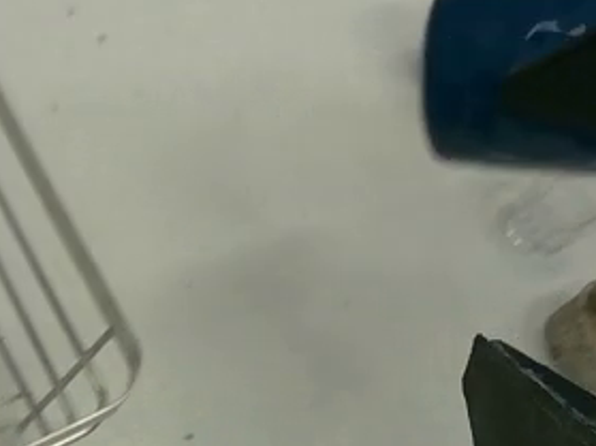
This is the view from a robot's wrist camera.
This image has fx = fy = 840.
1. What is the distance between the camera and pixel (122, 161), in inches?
~19.5 in
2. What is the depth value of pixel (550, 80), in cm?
~32.7 cm
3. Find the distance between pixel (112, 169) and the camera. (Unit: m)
~0.488 m
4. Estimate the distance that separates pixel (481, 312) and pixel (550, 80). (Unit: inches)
~10.2 in
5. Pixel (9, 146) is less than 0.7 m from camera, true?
yes
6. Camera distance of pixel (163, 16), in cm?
~57.5 cm
